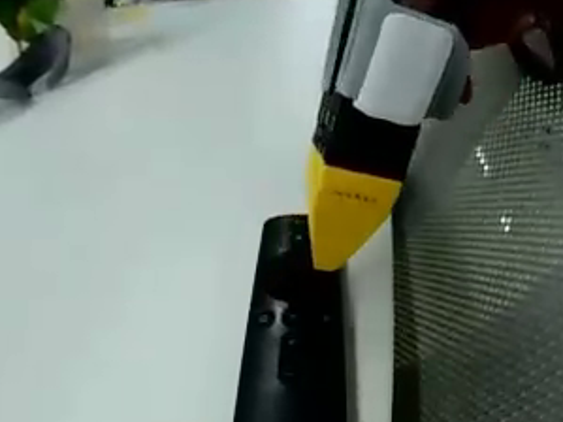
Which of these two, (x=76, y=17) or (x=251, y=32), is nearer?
(x=76, y=17)

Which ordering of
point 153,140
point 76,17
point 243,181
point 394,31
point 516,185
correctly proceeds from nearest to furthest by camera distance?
1. point 394,31
2. point 516,185
3. point 243,181
4. point 153,140
5. point 76,17

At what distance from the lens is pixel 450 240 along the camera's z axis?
18.6cm

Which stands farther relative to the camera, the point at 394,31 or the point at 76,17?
the point at 76,17

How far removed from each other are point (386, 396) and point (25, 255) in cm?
20.9

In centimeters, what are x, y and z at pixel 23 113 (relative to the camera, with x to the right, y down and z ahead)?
(-31.9, -12.6, 40.9)

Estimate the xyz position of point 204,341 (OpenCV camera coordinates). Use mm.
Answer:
(-32, 53, 155)

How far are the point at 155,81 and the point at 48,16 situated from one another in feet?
0.774

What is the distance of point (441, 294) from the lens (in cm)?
17.1

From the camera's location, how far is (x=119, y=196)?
0.245 m

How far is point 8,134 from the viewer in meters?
0.361

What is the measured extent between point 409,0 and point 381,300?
0.122 meters

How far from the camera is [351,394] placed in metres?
0.132

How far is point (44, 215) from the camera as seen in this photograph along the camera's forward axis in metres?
0.232

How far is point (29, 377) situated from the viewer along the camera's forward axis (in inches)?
5.39

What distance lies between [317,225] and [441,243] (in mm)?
90

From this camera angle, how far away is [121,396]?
0.134 meters
